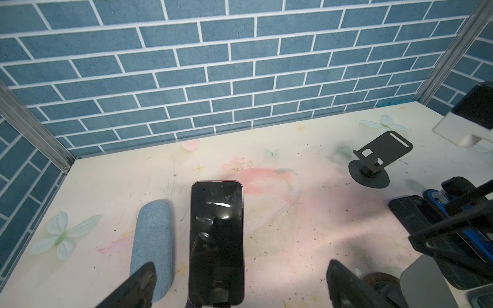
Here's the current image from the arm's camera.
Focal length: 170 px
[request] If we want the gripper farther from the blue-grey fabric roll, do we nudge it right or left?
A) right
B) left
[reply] A
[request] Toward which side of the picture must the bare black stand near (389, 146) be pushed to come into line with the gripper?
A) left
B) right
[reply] A
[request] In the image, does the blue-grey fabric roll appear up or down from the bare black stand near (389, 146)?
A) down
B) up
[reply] A
